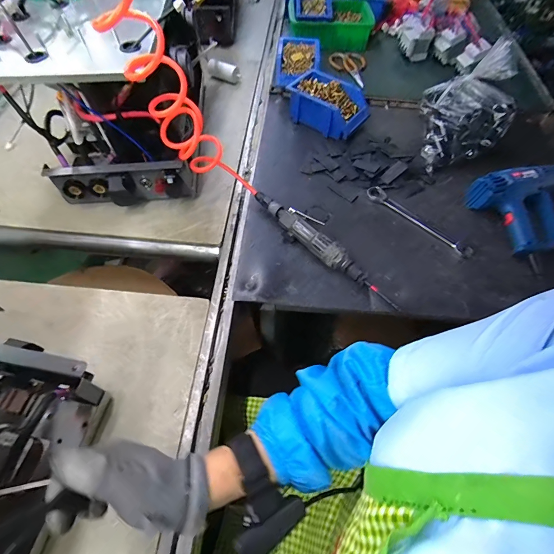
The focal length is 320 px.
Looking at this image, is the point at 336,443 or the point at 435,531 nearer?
the point at 435,531

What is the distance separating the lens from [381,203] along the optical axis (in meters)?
0.660

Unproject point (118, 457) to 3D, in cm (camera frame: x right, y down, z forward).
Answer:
(-12.9, 14.7, 26.1)

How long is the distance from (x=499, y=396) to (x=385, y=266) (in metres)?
0.408

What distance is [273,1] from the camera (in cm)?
115.7

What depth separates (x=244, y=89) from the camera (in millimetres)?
882

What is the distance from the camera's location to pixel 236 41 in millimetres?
1036

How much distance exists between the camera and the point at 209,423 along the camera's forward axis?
45.4 cm

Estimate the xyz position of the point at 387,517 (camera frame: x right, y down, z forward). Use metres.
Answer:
(0.079, 0.173, 0.232)

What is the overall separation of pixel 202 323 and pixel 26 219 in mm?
428

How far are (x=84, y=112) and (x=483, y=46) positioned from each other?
96.5 cm

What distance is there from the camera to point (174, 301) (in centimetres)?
54.5

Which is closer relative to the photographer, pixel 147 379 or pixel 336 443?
pixel 336 443

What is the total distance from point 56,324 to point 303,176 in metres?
0.544

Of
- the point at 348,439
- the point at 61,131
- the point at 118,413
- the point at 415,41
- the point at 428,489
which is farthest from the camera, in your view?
the point at 415,41

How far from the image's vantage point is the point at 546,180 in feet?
2.072

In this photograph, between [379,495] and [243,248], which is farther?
[243,248]

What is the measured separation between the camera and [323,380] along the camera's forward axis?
34.4cm

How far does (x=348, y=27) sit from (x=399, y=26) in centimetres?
20.1

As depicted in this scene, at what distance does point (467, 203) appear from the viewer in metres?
0.650

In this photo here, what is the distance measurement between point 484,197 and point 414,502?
0.590 metres

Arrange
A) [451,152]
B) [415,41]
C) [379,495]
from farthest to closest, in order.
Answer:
[415,41] > [451,152] > [379,495]

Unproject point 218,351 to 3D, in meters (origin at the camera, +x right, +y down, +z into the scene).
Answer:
(-0.092, 0.117, 0.507)
